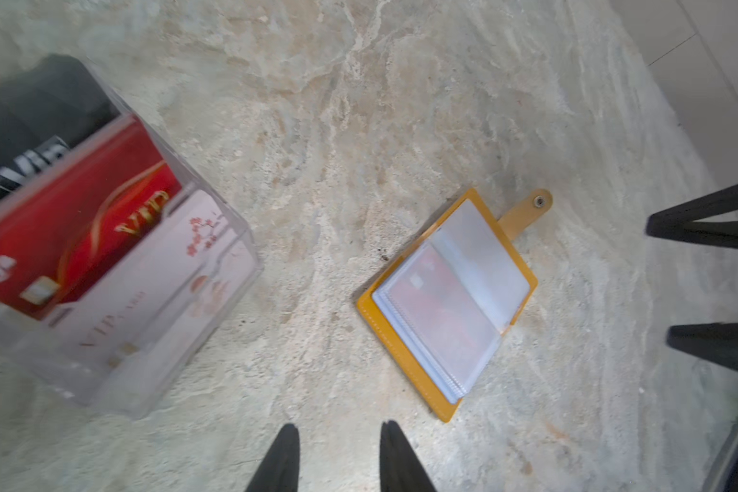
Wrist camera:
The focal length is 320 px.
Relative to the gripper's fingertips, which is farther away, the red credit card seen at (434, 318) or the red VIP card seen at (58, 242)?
the red credit card

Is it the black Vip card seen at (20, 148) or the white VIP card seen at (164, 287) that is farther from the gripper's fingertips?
the black Vip card

